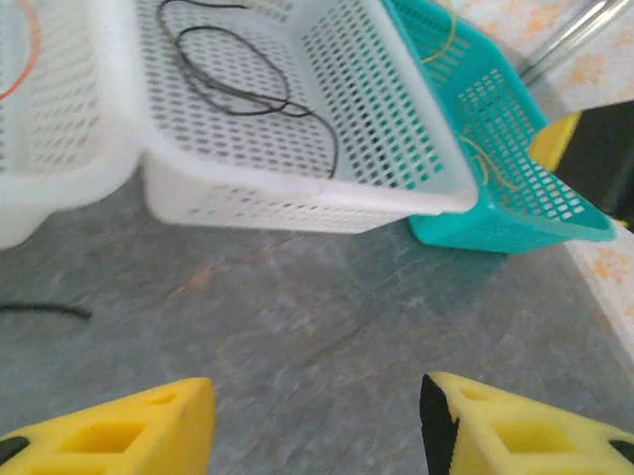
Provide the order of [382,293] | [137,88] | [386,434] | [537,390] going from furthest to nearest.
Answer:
1. [537,390]
2. [382,293]
3. [386,434]
4. [137,88]

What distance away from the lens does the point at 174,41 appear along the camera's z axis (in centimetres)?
37.5

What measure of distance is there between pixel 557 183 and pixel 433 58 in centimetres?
24.8

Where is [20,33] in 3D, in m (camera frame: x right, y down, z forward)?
(-0.204, -0.140, 0.284)

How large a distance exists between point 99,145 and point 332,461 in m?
0.228

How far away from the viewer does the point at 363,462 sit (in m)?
0.276

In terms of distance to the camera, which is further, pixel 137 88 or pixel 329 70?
pixel 329 70

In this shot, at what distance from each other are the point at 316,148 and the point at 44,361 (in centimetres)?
29.1

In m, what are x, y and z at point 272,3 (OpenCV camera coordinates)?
(-0.049, -0.261, 0.466)

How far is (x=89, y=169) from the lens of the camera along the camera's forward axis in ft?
0.507

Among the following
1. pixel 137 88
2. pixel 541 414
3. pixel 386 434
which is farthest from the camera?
pixel 386 434

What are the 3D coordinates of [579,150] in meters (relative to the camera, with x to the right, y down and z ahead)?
(0.138, -0.046, 0.220)

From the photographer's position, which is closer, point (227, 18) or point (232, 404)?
point (232, 404)

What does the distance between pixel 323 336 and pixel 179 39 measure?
0.292 m

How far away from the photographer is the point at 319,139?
0.425 m

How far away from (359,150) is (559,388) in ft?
1.088

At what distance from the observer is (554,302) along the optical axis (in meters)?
0.540

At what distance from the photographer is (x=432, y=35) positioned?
1.895 feet

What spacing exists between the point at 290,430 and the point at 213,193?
0.154 metres

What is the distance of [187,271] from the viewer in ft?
0.911

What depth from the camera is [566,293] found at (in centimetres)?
57.2

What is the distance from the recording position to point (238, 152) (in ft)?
1.152
